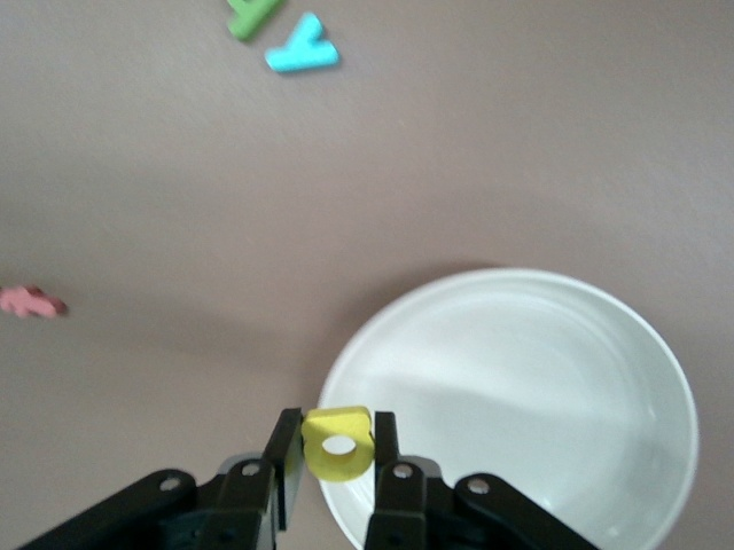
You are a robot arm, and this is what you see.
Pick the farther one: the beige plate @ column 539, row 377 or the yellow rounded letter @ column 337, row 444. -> the beige plate
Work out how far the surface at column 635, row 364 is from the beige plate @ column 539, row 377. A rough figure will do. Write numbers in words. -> two inches
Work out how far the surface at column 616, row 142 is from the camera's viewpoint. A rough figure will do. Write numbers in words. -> nine inches
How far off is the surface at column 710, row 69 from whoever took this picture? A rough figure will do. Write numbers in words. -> nine inches
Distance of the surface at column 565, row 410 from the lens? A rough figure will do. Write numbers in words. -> ten inches
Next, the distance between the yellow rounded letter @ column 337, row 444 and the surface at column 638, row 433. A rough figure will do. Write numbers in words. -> seven inches
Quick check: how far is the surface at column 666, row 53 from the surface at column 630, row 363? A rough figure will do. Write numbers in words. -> six inches
